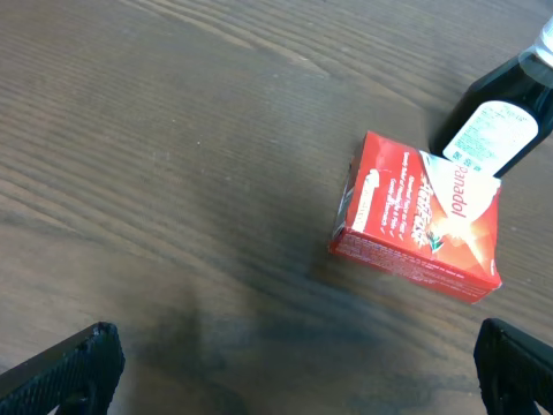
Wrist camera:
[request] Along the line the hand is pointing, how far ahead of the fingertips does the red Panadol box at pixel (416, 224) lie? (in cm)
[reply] Around 10.1 cm forward.
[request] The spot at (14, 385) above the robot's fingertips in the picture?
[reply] No.
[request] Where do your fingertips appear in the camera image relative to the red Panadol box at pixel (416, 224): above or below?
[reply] In the camera image, the fingertips are below the red Panadol box at pixel (416, 224).
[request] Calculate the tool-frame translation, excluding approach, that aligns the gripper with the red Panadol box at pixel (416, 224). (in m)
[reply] You'd move 0.067 m right and 0.021 m down.
